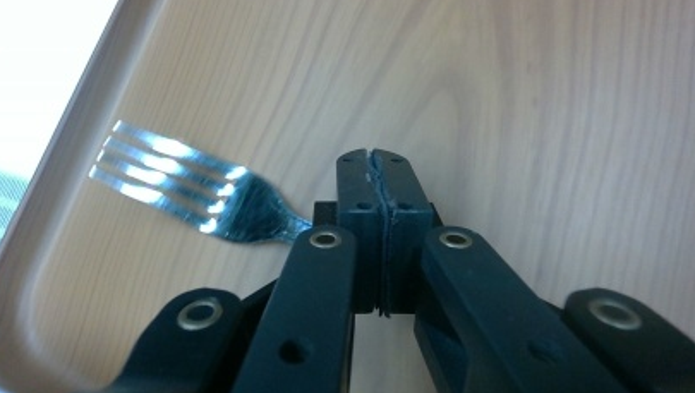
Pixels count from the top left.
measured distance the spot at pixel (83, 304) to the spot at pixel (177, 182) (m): 0.056
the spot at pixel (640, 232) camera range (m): 0.091
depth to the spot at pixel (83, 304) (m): 0.134
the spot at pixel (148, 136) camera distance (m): 0.147
